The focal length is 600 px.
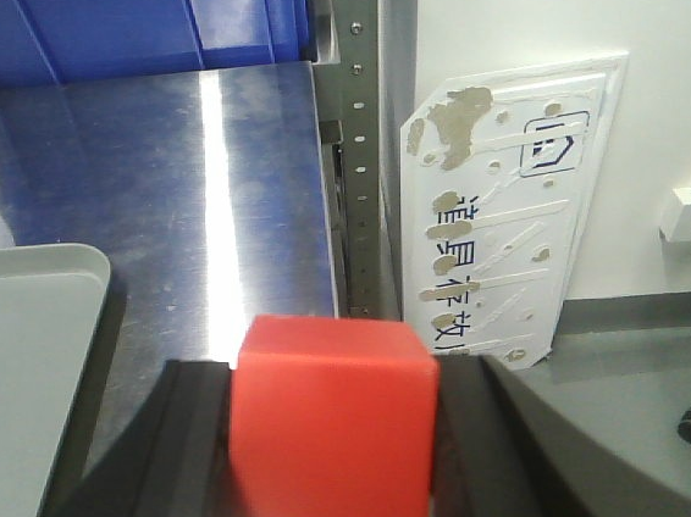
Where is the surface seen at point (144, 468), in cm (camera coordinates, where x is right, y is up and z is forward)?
(-2.6, -2.7, 7.8)

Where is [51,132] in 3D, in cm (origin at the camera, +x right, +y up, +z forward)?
(-23.7, 10.2, 48.1)

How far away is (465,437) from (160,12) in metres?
0.52

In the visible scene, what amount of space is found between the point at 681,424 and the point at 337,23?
0.90 m

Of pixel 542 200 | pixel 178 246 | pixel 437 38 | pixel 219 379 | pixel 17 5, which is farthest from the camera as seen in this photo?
pixel 542 200

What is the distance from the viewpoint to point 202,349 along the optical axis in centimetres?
32.1

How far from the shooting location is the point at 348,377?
3.63 inches

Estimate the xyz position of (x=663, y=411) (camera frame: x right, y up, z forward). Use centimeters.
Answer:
(56.6, -27.2, 111.5)

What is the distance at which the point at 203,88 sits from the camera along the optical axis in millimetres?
517

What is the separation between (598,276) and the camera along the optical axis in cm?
110.6

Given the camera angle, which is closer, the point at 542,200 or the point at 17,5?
the point at 17,5

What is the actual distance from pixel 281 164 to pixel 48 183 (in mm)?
170

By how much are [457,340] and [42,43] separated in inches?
32.68

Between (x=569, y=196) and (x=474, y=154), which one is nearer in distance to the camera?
(x=474, y=154)

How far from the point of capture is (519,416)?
0.286ft

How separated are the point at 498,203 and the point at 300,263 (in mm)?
619

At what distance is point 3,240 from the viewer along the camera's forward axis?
0.39m

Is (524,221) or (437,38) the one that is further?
(524,221)

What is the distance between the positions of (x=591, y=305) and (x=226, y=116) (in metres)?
0.90

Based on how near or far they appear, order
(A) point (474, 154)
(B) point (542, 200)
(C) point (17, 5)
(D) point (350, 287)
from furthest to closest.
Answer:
(D) point (350, 287) → (B) point (542, 200) → (A) point (474, 154) → (C) point (17, 5)

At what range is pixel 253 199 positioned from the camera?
0.41m

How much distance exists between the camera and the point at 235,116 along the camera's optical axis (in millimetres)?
484

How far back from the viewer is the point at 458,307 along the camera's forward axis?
3.464 ft
